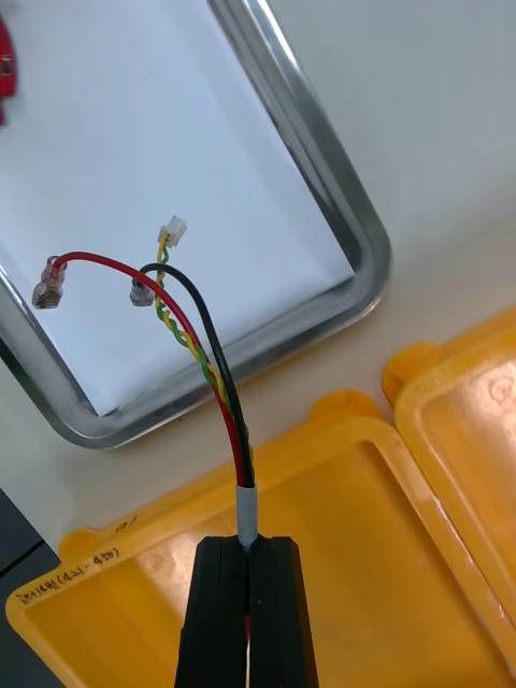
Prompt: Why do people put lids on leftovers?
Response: Lids help keep leftovers fresh and stop them from drying out or spilling.

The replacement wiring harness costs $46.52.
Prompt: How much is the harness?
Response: The replacement wiring harness costs $46.52.

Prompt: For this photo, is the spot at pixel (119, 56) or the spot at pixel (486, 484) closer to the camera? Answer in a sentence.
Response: Out of the spot at pixel (119, 56) and the spot at pixel (486, 484), closest to the camera is the spot at pixel (119, 56).

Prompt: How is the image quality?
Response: Slightly soft and grainy

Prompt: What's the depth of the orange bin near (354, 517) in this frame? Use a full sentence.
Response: The distance between the camera and the orange bin near (354, 517) comes out to 329 millimetres.

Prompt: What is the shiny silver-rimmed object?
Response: A metal tray

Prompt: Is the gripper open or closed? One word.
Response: Closed

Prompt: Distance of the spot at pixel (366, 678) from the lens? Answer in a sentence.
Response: Seen from the camera, the spot at pixel (366, 678) lies at a depth of 369 millimetres.

